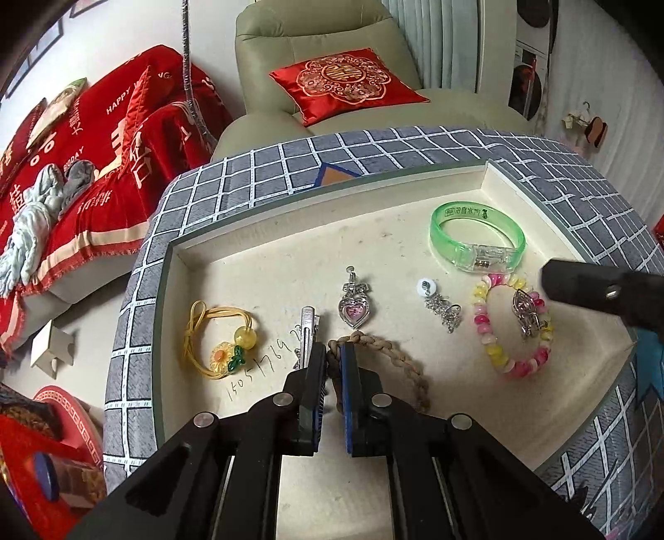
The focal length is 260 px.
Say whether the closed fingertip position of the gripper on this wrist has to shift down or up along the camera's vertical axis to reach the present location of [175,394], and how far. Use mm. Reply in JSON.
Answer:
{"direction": "down", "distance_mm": 27}

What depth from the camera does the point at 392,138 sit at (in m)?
0.30

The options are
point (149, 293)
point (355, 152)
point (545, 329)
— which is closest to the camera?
point (545, 329)

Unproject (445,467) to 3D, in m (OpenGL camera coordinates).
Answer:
(0.033, -0.055, -0.057)

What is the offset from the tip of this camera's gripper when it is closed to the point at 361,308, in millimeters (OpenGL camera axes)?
(15, 21, -16)

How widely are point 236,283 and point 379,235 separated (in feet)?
0.36

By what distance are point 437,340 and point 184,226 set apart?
250mm

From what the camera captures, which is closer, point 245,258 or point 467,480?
point 467,480

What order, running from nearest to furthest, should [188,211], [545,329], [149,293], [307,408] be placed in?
[307,408] → [545,329] → [149,293] → [188,211]

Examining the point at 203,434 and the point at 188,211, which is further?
the point at 188,211

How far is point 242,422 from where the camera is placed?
7.0 centimetres

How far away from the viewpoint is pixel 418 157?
259 millimetres

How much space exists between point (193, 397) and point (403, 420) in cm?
12.2

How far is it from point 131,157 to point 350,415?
2.684ft

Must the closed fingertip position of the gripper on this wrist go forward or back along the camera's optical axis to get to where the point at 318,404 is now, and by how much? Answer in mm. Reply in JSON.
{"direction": "back", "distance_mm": 52}

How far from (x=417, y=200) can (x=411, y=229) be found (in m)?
0.04

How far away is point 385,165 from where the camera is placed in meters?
0.25

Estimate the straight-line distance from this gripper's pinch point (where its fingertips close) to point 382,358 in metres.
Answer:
0.03

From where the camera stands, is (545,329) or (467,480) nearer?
(467,480)

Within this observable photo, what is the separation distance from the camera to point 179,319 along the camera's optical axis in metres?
0.15

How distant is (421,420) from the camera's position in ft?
0.23

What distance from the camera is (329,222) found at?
0.646 ft

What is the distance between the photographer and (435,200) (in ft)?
0.67

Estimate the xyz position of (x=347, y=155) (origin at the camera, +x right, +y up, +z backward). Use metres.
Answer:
(0.014, 0.150, -0.273)

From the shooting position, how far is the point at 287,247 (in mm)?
188

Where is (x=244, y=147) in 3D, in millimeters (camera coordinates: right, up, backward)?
(-194, 293, -468)

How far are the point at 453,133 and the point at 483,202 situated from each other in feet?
0.57
